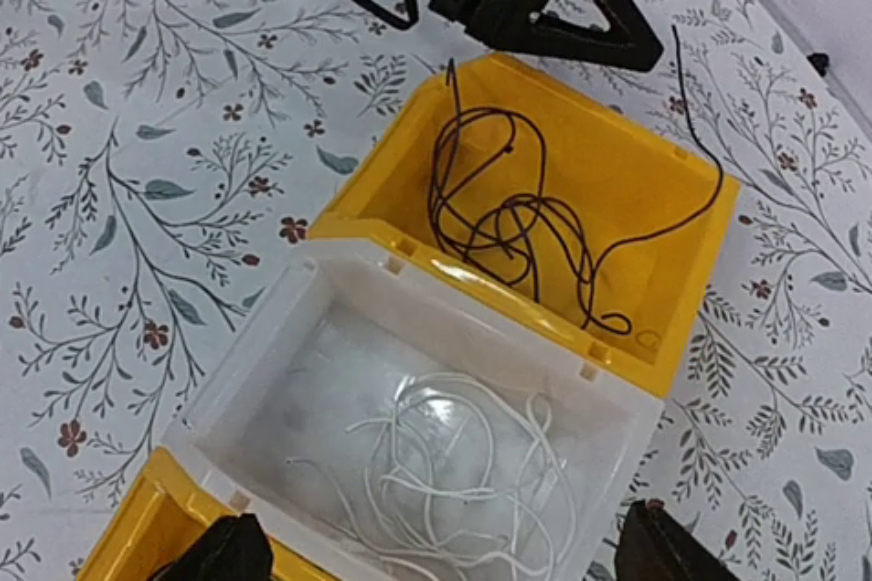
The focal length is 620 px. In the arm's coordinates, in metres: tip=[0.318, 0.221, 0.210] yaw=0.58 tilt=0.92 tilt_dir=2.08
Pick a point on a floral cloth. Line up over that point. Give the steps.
Floral cloth: at (141, 84)
Where the gripper would land: (405, 531)
Error right in the picture: about -0.175 m
Error up in the picture: about 0.267 m
Picture right, in the arm's axes = (cos(yaw), sin(yaw)) = (cos(0.58), sin(0.58)) = (0.836, 0.548)
Picture up, in the arm's axes = (-sin(yaw), cos(yaw)) = (-0.548, 0.836)
Move = error right * picture right + error up * picture up = -0.175 * (0.836, 0.548) + 0.267 * (-0.548, 0.836) = (-0.293, 0.127) m
Goal = tip + move = (0.318, 0.221) + (-0.293, 0.127) = (0.025, 0.348) m
Length of the move = sqrt((-0.293)^2 + 0.127^2) = 0.319 m
Lined up already (within 0.02 m)? 0.319 >= 0.02, so no
